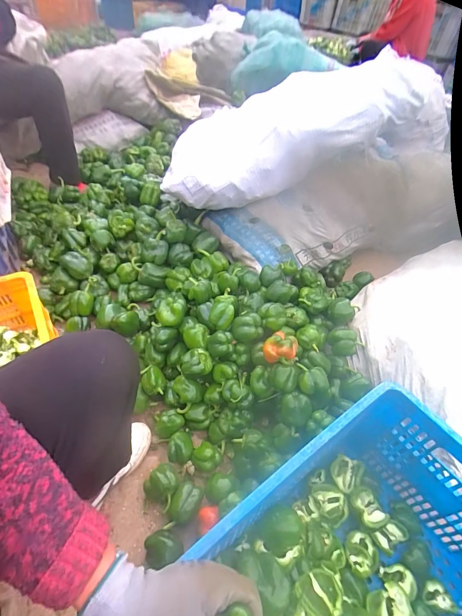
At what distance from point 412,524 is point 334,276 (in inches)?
28.95

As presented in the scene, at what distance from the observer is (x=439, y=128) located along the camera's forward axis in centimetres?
162.0

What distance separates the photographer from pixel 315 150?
3.147 feet

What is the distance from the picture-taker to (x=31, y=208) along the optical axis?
1.325 meters

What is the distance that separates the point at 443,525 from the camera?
2.081 ft

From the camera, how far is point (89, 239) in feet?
3.456

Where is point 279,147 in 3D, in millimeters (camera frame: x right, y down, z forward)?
(142, -465, 947)

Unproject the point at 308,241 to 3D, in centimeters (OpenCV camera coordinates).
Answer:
(24.9, -21.5, 105.6)

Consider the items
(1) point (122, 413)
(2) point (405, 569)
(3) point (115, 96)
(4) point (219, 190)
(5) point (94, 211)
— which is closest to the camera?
(1) point (122, 413)

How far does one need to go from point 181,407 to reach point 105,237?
0.613 m

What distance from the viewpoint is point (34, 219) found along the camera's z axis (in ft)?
4.064

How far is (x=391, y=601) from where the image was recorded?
0.553 m

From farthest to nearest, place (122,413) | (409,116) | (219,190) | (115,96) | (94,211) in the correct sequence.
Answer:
(115,96), (94,211), (409,116), (219,190), (122,413)

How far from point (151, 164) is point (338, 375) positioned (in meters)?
1.139

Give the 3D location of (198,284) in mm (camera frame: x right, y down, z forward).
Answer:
(-87, -64, 868)

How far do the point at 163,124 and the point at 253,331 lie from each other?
1.319 meters

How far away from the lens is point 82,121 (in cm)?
153.9

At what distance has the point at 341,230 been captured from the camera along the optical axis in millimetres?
1074

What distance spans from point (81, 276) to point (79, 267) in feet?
0.097

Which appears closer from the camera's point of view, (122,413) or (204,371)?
(122,413)

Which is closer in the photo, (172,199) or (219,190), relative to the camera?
(219,190)

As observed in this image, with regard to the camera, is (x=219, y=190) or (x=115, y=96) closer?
(x=219, y=190)

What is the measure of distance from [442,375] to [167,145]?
1428 millimetres
